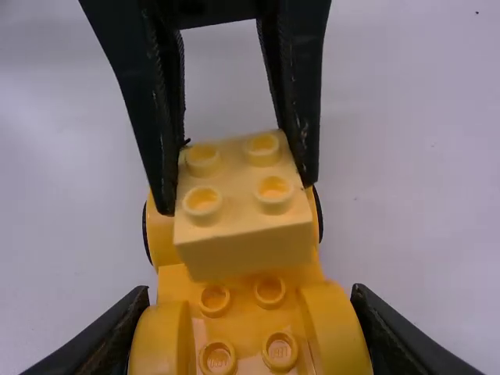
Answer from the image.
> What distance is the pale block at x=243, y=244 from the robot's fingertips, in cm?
3cm.
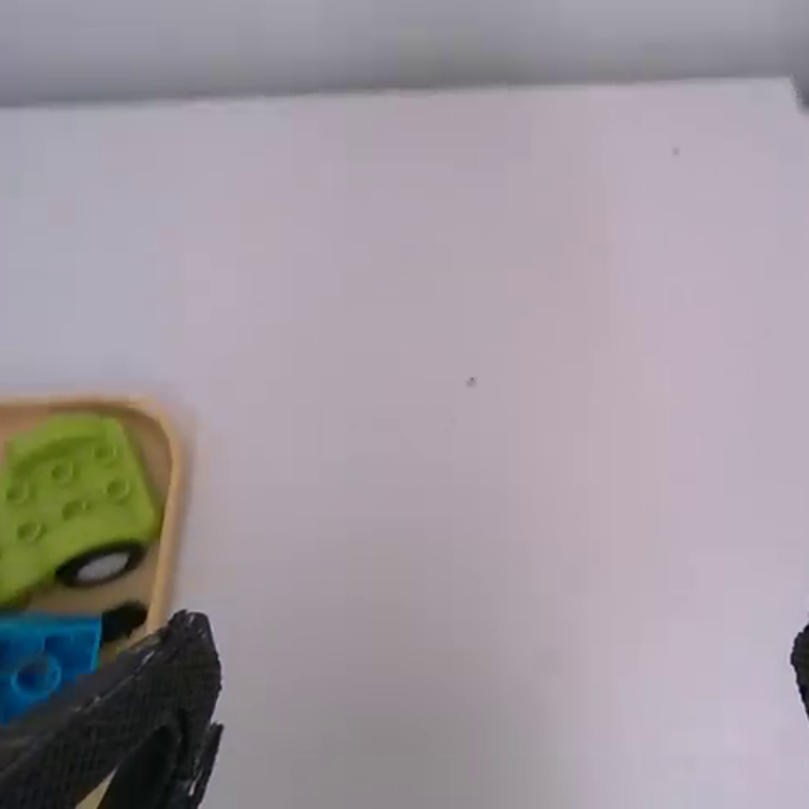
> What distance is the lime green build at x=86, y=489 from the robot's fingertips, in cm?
21cm.
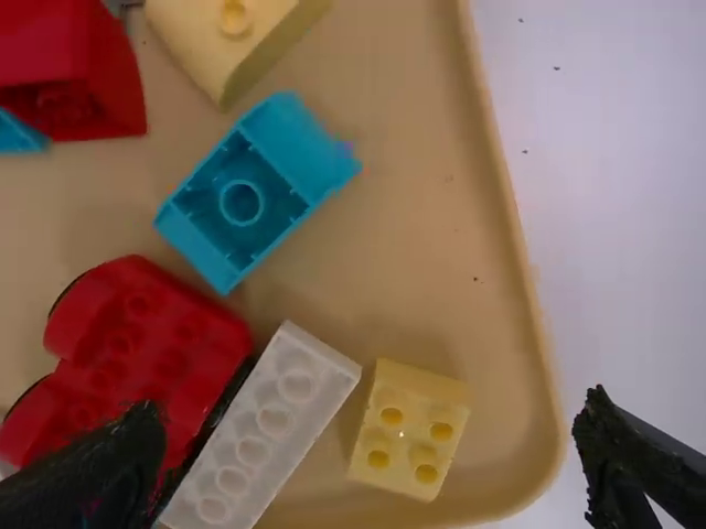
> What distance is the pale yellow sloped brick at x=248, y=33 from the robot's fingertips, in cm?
11cm.
